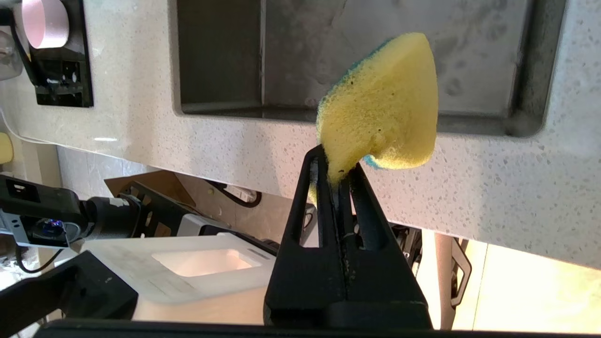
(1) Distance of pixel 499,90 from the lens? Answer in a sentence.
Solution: The range from the camera to pixel 499,90 is 17.1 in.
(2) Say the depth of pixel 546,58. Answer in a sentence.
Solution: The range from the camera to pixel 546,58 is 11.2 in.
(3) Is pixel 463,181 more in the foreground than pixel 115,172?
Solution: yes
